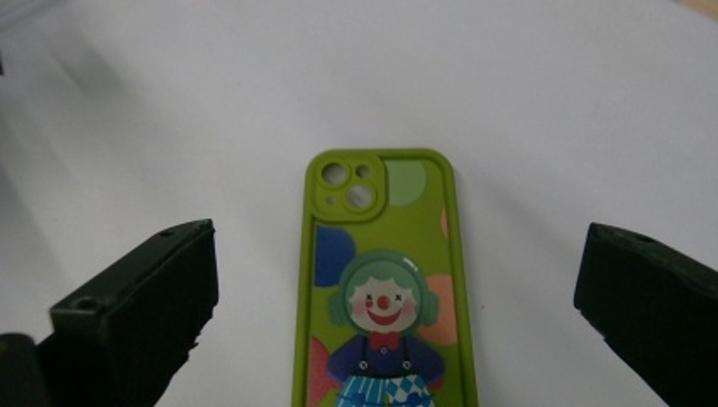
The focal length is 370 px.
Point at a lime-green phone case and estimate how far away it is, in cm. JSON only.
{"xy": [385, 355], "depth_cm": 15.4}
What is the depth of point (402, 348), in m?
0.155
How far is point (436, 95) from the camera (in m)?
0.216
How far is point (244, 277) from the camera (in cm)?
18.0
